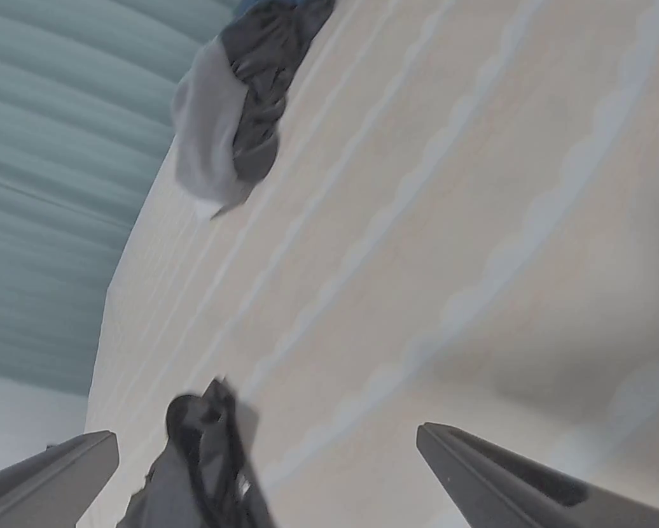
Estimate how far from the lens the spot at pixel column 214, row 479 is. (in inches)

8.6

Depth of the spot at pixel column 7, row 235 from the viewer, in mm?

1213

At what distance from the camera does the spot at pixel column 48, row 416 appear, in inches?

66.9

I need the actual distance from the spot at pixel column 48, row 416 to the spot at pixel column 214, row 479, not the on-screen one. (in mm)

2598

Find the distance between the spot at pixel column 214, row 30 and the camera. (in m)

1.182

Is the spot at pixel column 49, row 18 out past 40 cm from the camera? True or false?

true

